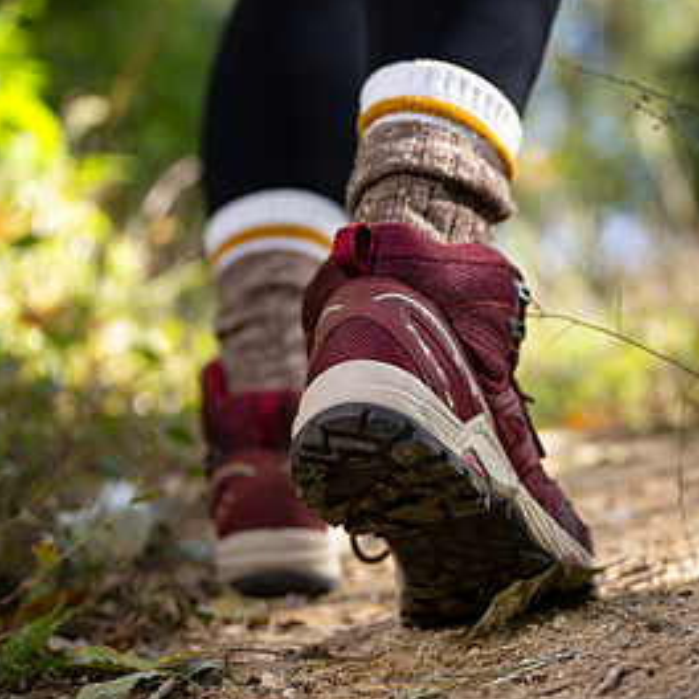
1. When you look at this photo, can you tell me which of the two, the lugged rubber sole near [414, 509] or the knitted wool sock near [266, 281], is positioned farther away from the camera that took it?
Options: the knitted wool sock | the lugged rubber sole
the knitted wool sock
2. Estimate the camera's range to the white midsole near [446, 430].
Options: 0.427 m | 0.994 m | 0.651 m
0.651 m
3. How far is the white midsole near [446, 430] from the knitted wool sock near [266, 281]?
Options: 0.878 m | 1.431 m | 0.539 m | 0.331 m
0.331 m
